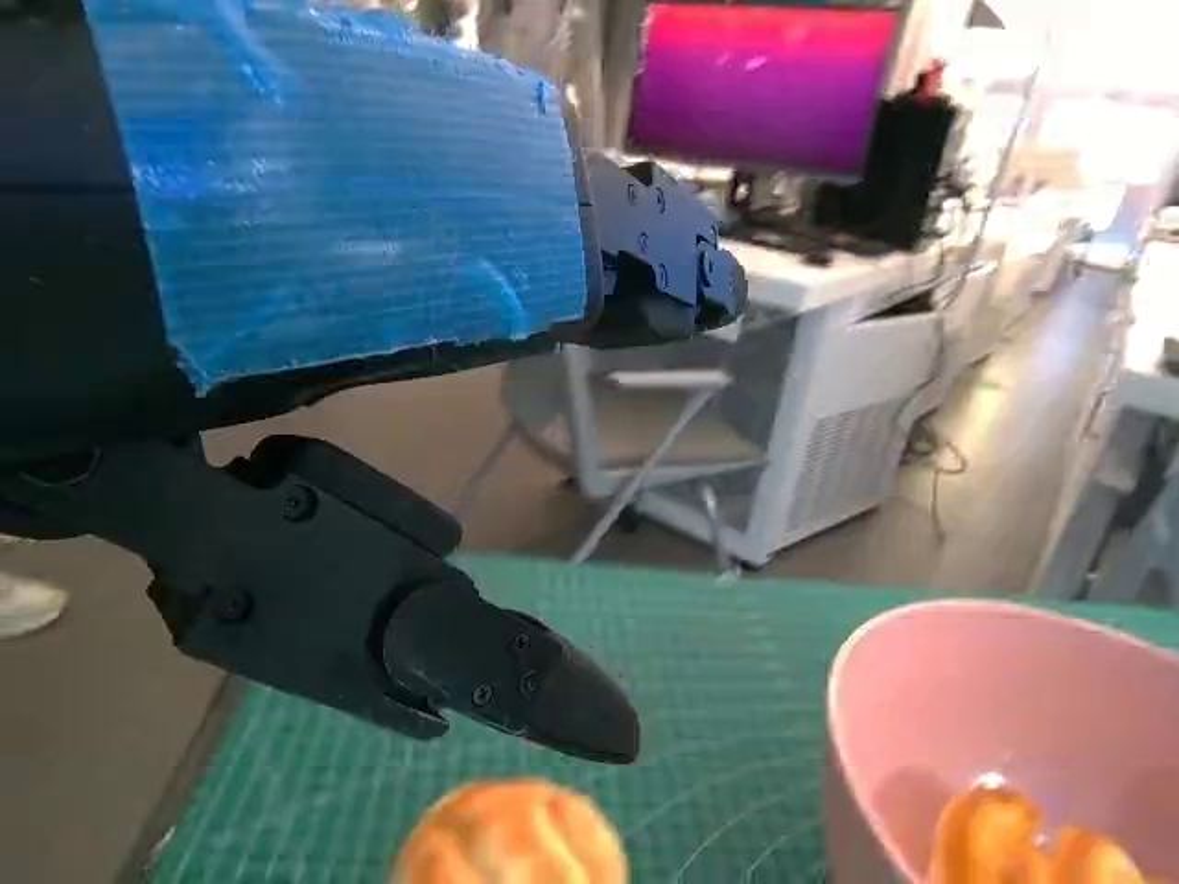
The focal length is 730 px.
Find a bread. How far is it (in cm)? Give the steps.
Location: (511, 833)
Edge pixels: (413, 830), (614, 830)
Size in the image = 614 - 413 = 201 px
Physical size ~ 6.8 cm
Distance from the camera = focal length * physical size / size in the image = 730 * 6.8 / 201 = 24.7 cm
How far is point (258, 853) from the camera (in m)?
0.25
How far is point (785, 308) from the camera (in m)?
1.24
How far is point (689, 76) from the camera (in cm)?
133.8
